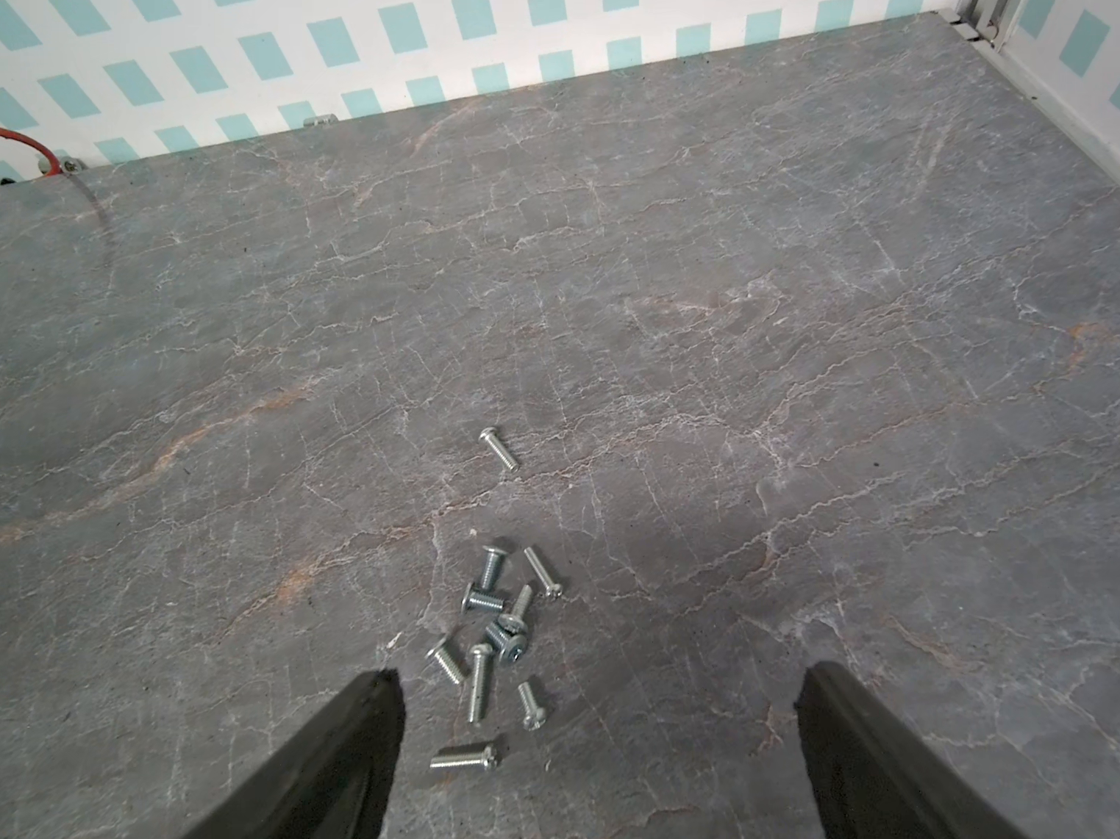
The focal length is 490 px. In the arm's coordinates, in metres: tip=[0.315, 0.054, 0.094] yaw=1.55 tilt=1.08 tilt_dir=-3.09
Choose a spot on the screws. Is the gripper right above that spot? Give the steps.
Screws: at (493, 635)
Spot straight below the gripper: (633, 747)
Error right in the image ≈ -0.051 m
Error up in the image ≈ 0.033 m
Image right, in the arm's axes = (cos(yaw), sin(yaw)) = (cos(1.55), sin(1.55)) = (0.021, 1.000)
Image up, in the arm's axes = (-sin(yaw), cos(yaw)) = (-1.000, 0.021)
Move = error right × image right + error up × image up = -0.051 × (0.021, 1.000) + 0.033 × (-1.000, 0.021) = (-0.034, -0.050) m
Goal = tip + move = (0.315, 0.054) + (-0.034, -0.050) = (0.281, 0.004) m
Length of the move = √((-0.034)² + (-0.050)²) = 0.060 m
Lined up (within 0.02 m)? 0.060 ≥ 0.02, so no
